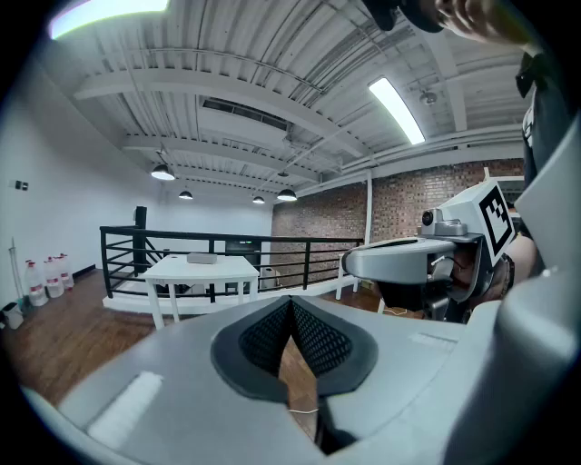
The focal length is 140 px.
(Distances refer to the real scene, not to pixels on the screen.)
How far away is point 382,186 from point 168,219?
25.261 ft

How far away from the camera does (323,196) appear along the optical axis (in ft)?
13.863

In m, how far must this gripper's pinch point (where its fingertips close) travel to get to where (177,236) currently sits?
1.719

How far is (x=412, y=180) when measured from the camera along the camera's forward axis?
6.627 ft

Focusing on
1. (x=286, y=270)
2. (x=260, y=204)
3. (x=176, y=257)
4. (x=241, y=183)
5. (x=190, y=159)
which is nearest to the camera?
(x=176, y=257)

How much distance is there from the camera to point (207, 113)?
57.09 inches

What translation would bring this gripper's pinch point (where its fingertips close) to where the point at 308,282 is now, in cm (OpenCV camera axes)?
(31.9, 86.7, 218.8)

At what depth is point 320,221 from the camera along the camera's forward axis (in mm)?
4314

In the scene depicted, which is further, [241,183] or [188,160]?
[241,183]

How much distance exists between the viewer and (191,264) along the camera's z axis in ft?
3.193

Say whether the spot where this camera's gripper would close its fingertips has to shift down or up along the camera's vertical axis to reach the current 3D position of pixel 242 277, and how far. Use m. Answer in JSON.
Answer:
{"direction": "down", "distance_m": 0.285}

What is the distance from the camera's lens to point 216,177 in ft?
14.631

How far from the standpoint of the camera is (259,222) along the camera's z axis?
7092 millimetres

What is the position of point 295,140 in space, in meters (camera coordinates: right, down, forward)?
(0.123, -1.837, 2.508)

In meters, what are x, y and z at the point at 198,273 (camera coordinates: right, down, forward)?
(-0.628, 0.301, 0.824)

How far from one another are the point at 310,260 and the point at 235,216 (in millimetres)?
4204

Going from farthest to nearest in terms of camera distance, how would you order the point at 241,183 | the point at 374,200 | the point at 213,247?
the point at 241,183, the point at 374,200, the point at 213,247

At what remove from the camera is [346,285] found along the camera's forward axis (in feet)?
8.639

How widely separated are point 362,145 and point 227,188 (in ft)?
19.237

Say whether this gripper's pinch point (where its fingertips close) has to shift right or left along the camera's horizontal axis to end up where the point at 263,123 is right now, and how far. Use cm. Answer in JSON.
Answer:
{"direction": "left", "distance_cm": 40.3}

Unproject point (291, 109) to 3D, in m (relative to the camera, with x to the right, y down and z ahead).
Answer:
(0.034, -1.705, 1.567)

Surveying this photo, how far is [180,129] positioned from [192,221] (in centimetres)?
435.6

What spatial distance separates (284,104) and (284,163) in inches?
84.77

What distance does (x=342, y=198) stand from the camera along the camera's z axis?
357.6cm

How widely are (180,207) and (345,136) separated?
665.0cm

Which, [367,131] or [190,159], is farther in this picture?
[190,159]

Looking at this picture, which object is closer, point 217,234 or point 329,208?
point 217,234
